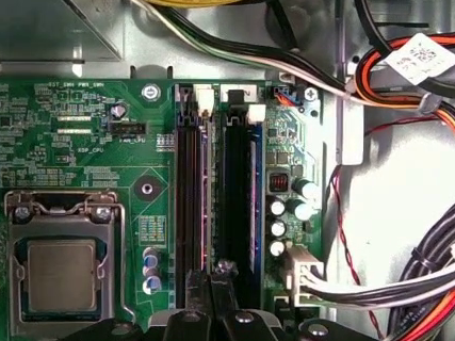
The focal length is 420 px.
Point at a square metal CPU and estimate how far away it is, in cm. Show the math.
Position in the image: (62, 266)
Endpoints: (61, 240), (61, 312)
Span in pixels = 312 - 240 = 72 px
Real span ≈ 3.2 cm
Distance from the camera = focal length × real span / span in pixels = 420 × 3.2 / 72 = 18.7 cm
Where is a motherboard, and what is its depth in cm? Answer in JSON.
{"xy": [21, 212], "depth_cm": 18.7}
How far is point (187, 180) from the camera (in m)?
0.19
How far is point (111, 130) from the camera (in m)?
0.19
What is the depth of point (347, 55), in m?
0.20
